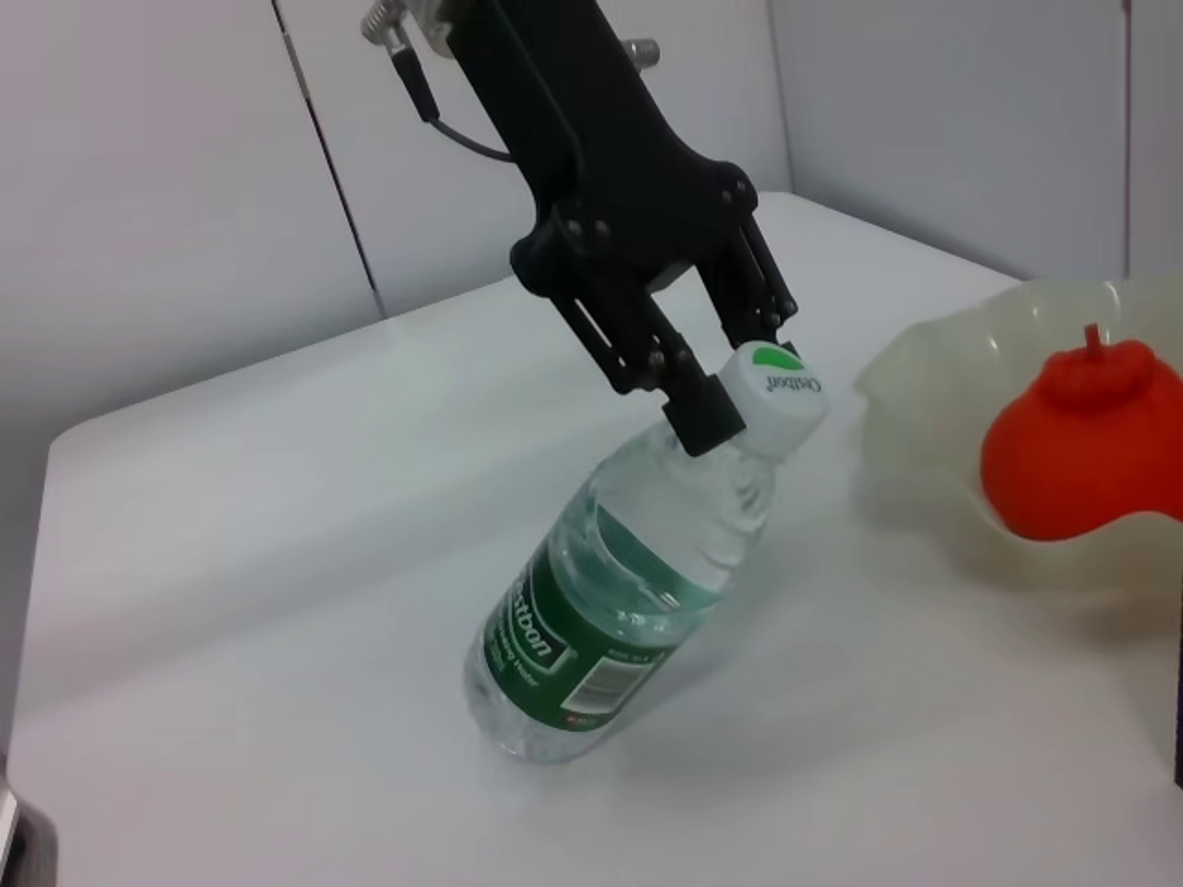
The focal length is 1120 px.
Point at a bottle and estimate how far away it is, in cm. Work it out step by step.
Pixel: (638, 558)
Edge pixels: (577, 496), (715, 604)
Size in pixels = sqrt((715 - 577)^2 + (604 - 496)^2) = 175 px
Physical size ≈ 5.9 cm
Depth = focal length * physical size / size in pixels = 1120 * 5.9 / 175 = 37.8 cm
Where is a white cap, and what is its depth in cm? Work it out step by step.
Pixel: (779, 396)
Edge pixels: (729, 362), (806, 439)
Size in pixels = sqrt((806 - 729)^2 + (439 - 362)^2) = 109 px
Physical size ≈ 3.5 cm
Depth = focal length * physical size / size in pixels = 1120 * 3.5 / 109 = 36.0 cm
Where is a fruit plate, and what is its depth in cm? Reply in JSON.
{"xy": [951, 370], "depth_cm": 53.5}
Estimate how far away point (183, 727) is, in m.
0.49
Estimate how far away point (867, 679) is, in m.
0.42
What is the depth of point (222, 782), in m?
0.45
